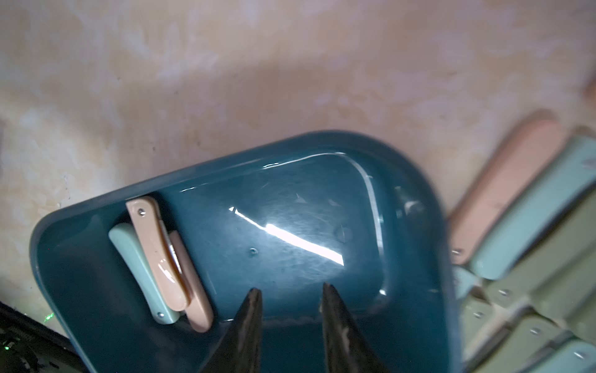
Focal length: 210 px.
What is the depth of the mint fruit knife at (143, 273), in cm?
17.8
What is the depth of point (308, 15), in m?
0.130
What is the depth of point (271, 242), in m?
0.175
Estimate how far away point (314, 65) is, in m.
0.136
